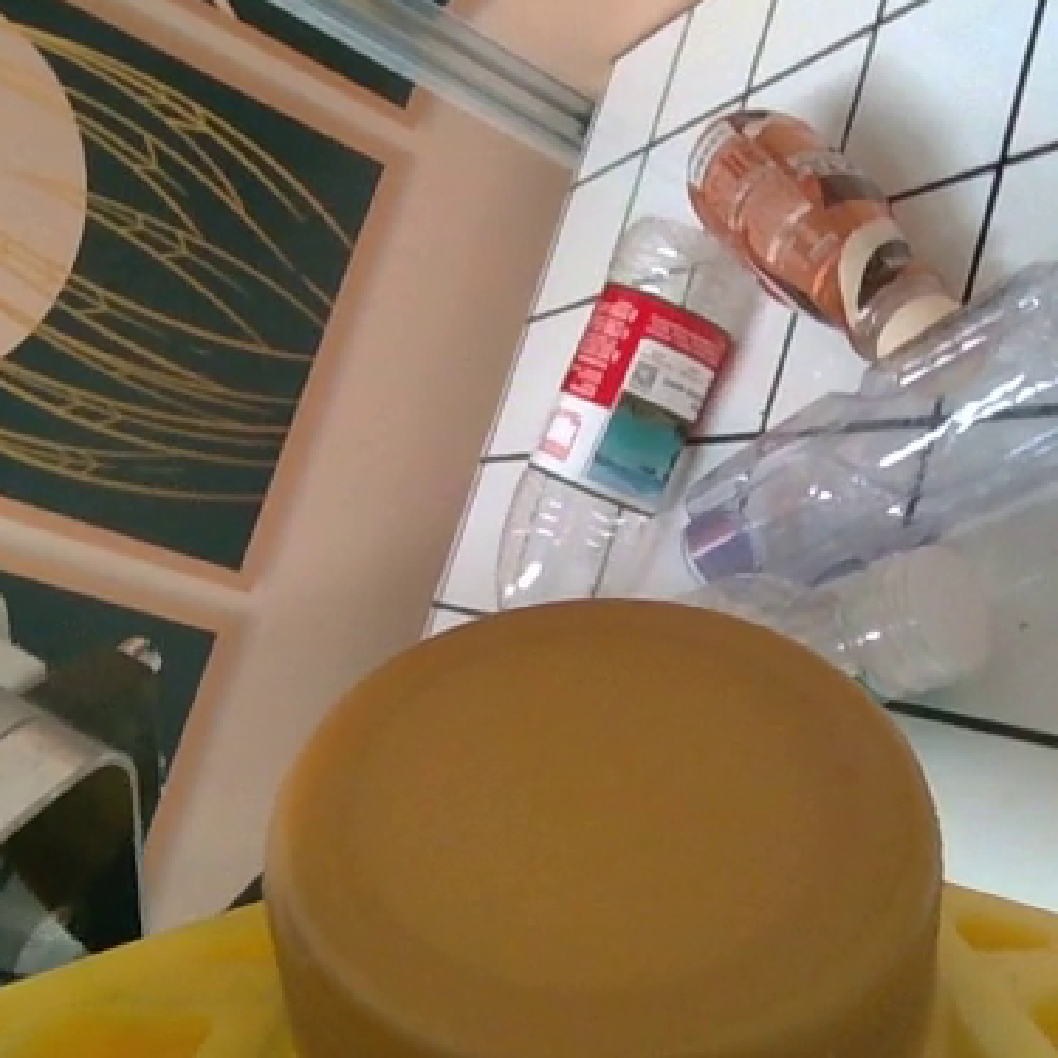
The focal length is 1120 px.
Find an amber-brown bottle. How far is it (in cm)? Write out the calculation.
Position in the image: (774, 190)
Edge pixels: (764, 284), (868, 181)
Span in pixels = sqrt((868 - 764)^2 + (284 - 181)^2) = 146 px
Real span: about 5.3 cm
Distance from the camera = focal length * real span / span in pixels = 1120 * 5.3 / 146 = 40.7 cm
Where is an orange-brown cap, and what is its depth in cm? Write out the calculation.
Position in the image: (605, 853)
Edge pixels: (269, 897), (938, 897)
Span in pixels = 938 - 269 = 669 px
Real span: about 4.1 cm
Distance from the camera = focal length * real span / span in pixels = 1120 * 4.1 / 669 = 6.9 cm
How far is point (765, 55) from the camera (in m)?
0.589
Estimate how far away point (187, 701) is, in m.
0.730
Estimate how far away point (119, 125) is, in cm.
71.3
